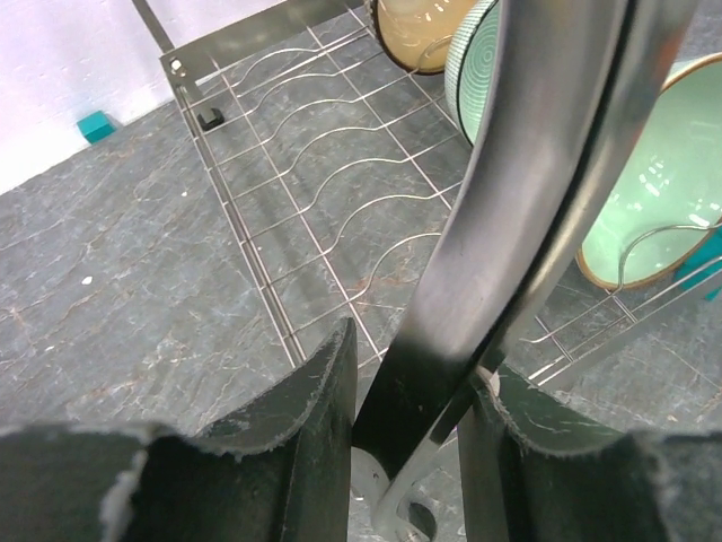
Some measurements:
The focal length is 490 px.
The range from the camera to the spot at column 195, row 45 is 18 inches.
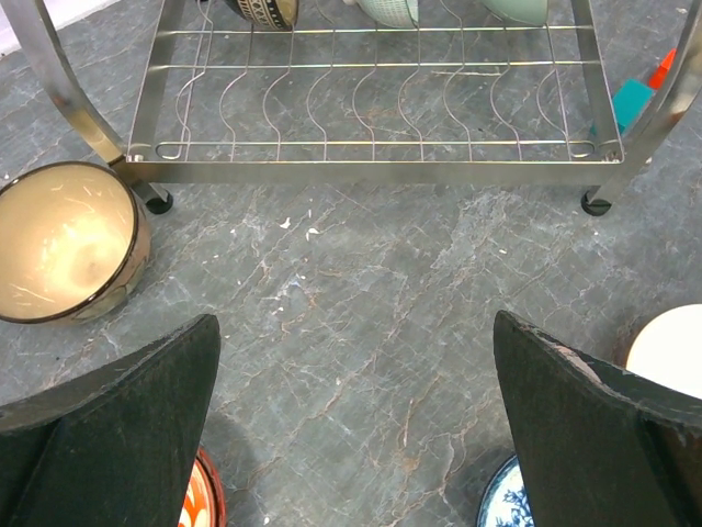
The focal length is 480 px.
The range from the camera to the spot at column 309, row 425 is 14 inches.
